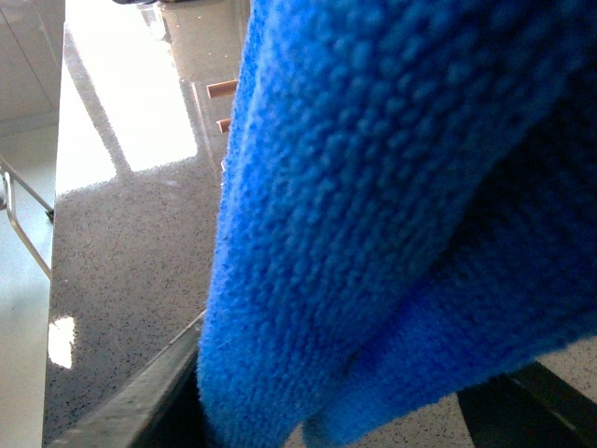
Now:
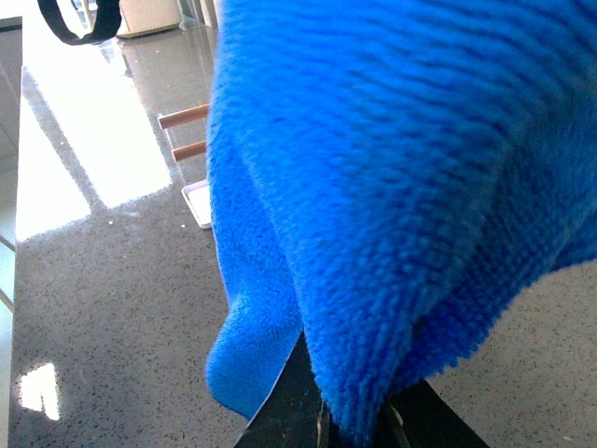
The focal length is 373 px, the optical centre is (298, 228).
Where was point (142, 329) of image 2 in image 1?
[177, 301]
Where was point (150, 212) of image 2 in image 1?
[188, 182]
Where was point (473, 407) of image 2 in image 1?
hidden
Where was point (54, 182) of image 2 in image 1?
[93, 143]
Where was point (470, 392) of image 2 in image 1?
hidden
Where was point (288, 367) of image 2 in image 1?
on the gripper
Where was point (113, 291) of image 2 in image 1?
[149, 259]
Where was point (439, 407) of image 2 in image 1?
on the gripper
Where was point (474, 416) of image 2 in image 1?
hidden
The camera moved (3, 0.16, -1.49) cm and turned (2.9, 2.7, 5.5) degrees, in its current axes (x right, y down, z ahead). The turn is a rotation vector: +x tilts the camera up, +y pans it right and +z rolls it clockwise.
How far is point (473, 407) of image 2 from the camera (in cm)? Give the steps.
Match in image 1: hidden, so can't triangulate
Estimated depth ~ 30.4 cm
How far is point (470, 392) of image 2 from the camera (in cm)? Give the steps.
Match in image 1: hidden, so can't triangulate
Estimated depth ~ 31.3 cm
